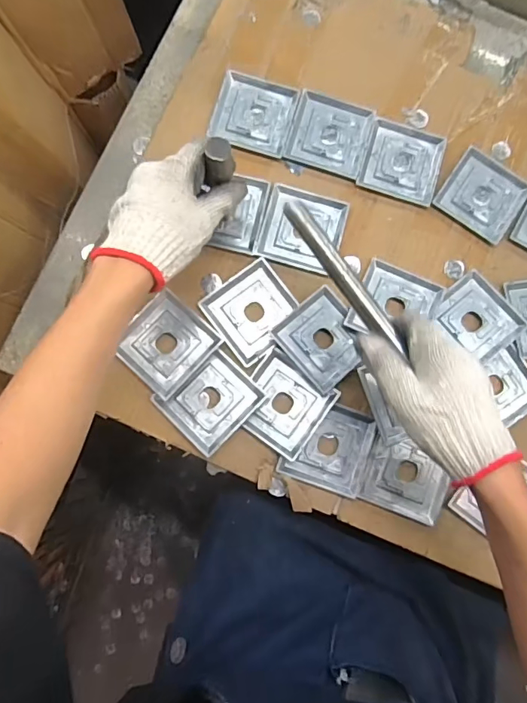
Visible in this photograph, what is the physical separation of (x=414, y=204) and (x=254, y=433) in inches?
12.64

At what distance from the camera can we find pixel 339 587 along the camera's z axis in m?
0.513

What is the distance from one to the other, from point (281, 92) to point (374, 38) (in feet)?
0.457

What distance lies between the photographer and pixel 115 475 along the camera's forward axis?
1128 mm

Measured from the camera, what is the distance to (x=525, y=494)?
33.9cm

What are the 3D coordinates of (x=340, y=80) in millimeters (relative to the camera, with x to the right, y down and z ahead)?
(93, -323, 571)

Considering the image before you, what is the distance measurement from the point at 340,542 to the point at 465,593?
6.07 inches

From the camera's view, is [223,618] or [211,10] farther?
[211,10]

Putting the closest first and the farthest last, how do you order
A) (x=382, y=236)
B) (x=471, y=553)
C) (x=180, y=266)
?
(x=180, y=266) → (x=471, y=553) → (x=382, y=236)

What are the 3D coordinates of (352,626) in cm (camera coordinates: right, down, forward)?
(9.0, 27.7, 46.9)

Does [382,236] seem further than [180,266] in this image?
Yes

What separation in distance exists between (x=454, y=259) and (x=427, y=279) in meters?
0.043

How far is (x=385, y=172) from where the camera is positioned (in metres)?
0.553

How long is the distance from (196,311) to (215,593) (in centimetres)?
30.1

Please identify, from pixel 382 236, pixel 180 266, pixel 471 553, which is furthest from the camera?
pixel 382 236

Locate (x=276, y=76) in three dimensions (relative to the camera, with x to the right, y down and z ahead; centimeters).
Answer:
(1.6, -32.5, 56.7)

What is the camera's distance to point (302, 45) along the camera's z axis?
574mm

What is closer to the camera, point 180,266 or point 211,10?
point 180,266

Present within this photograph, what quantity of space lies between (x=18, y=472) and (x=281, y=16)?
1.897ft

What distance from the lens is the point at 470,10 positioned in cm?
58.0

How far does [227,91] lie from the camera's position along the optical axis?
0.563 m

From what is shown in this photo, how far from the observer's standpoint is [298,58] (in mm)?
571

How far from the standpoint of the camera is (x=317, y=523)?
1.757 ft
